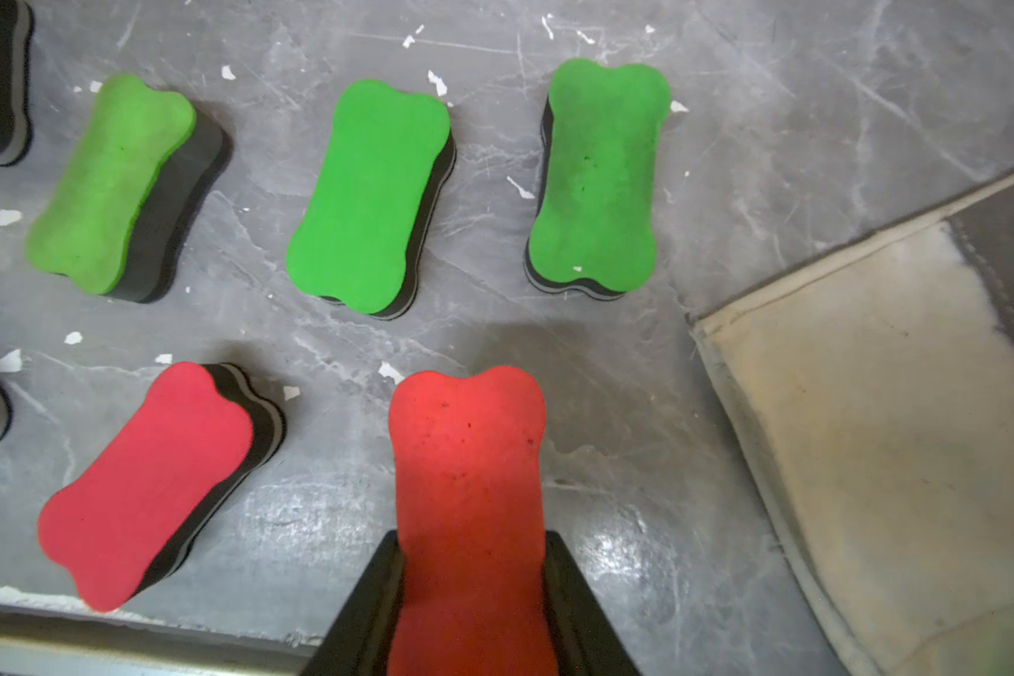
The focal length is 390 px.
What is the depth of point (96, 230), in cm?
13.1
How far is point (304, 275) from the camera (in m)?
0.127
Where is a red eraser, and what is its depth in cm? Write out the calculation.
Location: (467, 426)
Edges: (397, 521), (543, 521)
Apparent size = 543 - 397 = 146 px
Actual size ~ 3.1 cm
Distance from the camera = focal length * actual size / apparent size = 390 * 3.1 / 146 = 8.3 cm
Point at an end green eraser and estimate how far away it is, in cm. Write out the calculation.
Location: (147, 161)
Edges: (84, 290), (175, 92)
Apparent size = sqrt((175 - 84)**2 + (290 - 92)**2) = 218 px
Actual size ~ 6.9 cm
Distance from the camera = focal length * actual size / apparent size = 390 * 6.9 / 218 = 12.3 cm
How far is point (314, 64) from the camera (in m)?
0.157
